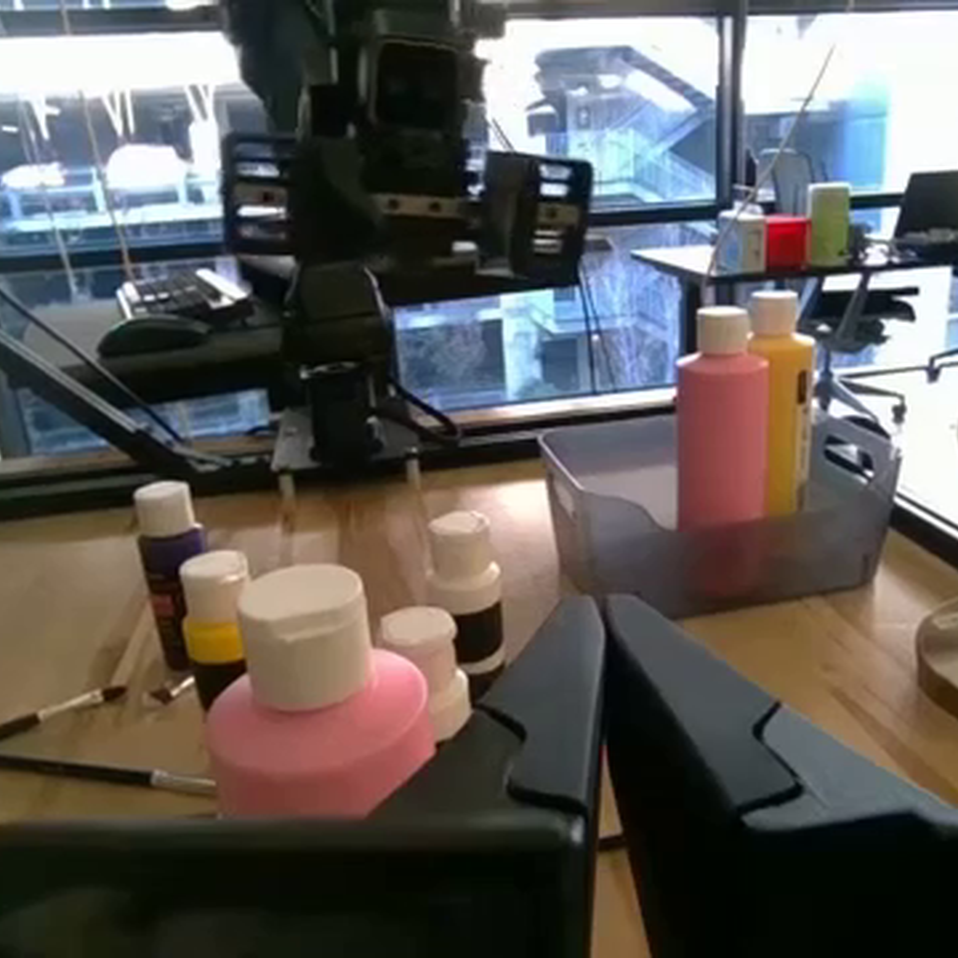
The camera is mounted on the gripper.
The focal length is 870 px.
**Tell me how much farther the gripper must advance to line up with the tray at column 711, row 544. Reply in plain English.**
34.5 cm ahead.

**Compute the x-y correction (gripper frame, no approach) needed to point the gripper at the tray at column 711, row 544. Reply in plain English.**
The alignment correction needed for the tray at column 711, row 544 in the gripper's own frame is 8.8 cm right and 14.5 cm down.

